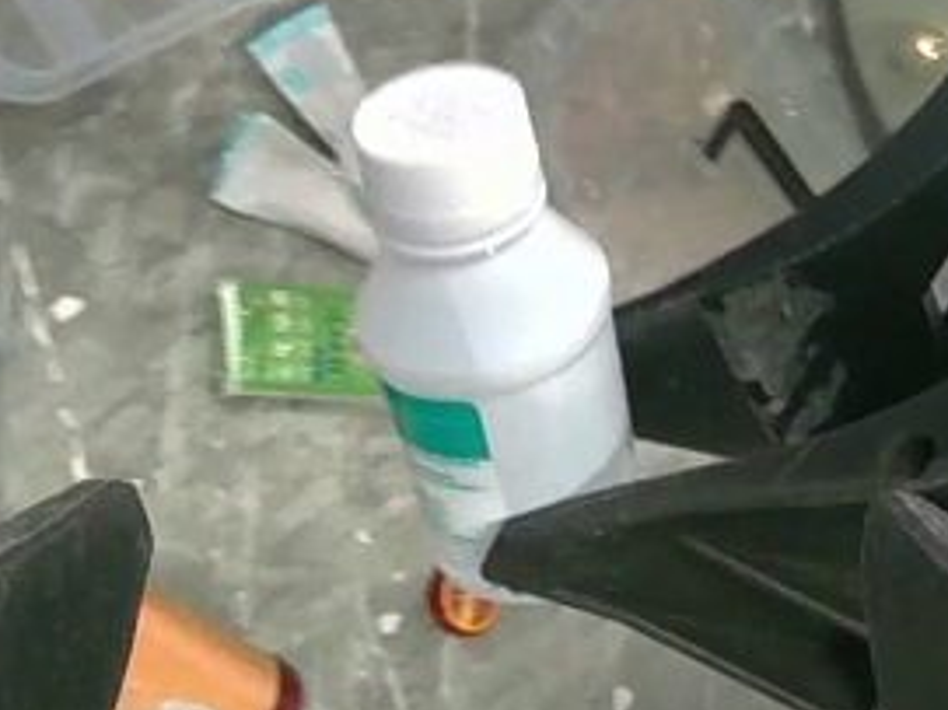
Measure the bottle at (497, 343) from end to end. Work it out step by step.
True span ~ 7.8 cm
Edge pixels: (401, 74), (555, 502)
Span in the image = sqrt((555 - 401)**2 + (502 - 74)**2) = 455 px
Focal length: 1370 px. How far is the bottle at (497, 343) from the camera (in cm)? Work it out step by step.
Depth = focal length * true span / span in the image = 1370 * 7.8 / 455 = 23.5 cm
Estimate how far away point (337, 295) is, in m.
0.43
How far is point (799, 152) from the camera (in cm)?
63.3
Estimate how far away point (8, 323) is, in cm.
37.8
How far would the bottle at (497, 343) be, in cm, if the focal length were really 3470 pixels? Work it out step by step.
Depth = focal length * true span / span in the image = 3470 * 7.8 / 455 = 59.5 cm
